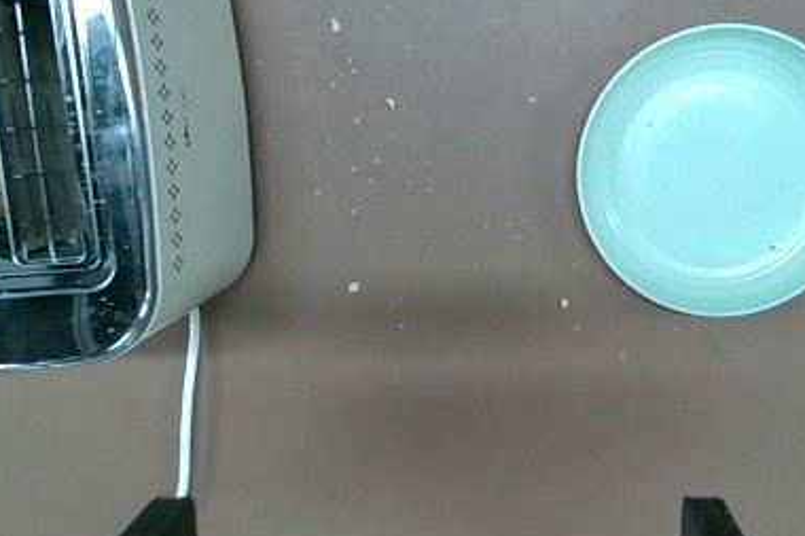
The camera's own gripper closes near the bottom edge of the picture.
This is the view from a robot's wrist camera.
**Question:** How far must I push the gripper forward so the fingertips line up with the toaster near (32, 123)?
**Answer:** Roughly 26.4 cm

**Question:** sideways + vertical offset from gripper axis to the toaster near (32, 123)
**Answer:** Left 22.8 cm, then up 8.1 cm

